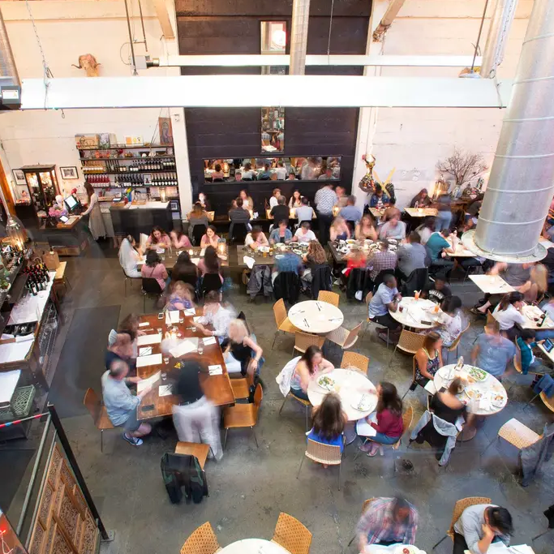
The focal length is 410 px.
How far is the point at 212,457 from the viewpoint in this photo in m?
4.55

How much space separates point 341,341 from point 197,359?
2018 millimetres

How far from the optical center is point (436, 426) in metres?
4.25

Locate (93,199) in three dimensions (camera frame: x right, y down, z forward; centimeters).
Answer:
(-426, -179, 943)

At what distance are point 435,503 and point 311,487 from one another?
125cm

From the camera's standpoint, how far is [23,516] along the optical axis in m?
2.38

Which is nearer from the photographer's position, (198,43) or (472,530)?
(472,530)

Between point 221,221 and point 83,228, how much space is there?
327 cm

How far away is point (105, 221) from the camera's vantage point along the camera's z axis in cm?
999

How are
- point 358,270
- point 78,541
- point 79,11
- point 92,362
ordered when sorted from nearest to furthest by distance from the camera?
point 78,541
point 92,362
point 358,270
point 79,11

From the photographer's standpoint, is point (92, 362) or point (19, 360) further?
point (92, 362)

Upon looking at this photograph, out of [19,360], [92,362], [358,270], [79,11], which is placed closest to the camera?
[19,360]

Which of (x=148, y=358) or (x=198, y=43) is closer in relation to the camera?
(x=148, y=358)

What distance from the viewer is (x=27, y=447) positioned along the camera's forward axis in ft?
15.5

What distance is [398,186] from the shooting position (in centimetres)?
1106

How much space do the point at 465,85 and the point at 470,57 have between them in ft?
12.4

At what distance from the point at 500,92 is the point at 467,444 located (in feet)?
12.4

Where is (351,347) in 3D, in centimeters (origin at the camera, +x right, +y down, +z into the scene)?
(114, 108, 632)

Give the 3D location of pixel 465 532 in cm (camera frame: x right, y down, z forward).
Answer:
(151, 205, 335)

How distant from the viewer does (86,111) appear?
31.7ft

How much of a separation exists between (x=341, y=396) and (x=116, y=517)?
8.40 feet

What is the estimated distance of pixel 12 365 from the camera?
16.0 feet

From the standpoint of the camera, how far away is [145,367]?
188 inches
